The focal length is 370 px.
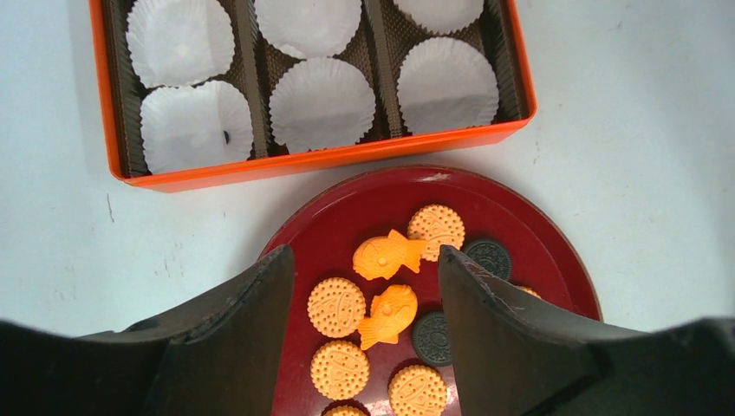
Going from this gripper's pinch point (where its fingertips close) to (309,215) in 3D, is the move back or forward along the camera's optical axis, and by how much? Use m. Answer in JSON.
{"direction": "forward", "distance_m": 0.164}

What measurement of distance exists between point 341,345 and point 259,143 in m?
0.18

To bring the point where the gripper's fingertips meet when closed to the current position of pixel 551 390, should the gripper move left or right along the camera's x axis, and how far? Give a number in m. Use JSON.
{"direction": "right", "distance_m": 0.030}

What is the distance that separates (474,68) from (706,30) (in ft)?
0.77

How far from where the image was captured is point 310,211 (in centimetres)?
31.0

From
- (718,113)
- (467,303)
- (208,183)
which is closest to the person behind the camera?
(467,303)

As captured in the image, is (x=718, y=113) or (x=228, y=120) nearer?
(x=228, y=120)

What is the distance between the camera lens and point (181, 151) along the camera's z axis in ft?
1.01

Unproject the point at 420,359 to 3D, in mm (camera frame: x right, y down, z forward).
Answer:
(43, 127, 316)

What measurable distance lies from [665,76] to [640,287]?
0.20m

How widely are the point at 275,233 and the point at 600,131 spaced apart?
1.000 feet

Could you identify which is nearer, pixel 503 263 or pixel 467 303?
pixel 467 303

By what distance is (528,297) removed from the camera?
0.09 meters

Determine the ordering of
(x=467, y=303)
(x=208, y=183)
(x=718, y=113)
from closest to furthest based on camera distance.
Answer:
(x=467, y=303)
(x=208, y=183)
(x=718, y=113)

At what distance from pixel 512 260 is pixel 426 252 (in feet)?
0.26

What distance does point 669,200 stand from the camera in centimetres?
33.8

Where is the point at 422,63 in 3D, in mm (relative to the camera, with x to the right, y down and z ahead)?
(46, -126, 321)

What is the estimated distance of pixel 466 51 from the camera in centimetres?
32.3

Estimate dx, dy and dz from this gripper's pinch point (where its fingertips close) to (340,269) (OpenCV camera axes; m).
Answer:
(-0.024, 0.033, 0.169)

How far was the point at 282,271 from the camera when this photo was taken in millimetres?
128

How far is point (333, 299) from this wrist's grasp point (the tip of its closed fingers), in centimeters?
16.9

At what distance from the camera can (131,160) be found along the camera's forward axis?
285mm

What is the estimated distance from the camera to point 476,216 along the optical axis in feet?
1.07

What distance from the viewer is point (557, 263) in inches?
12.75

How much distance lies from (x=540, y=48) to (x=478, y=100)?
0.09m

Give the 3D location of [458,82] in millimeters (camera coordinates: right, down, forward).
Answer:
(77, -110, 322)

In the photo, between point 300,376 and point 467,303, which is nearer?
point 467,303
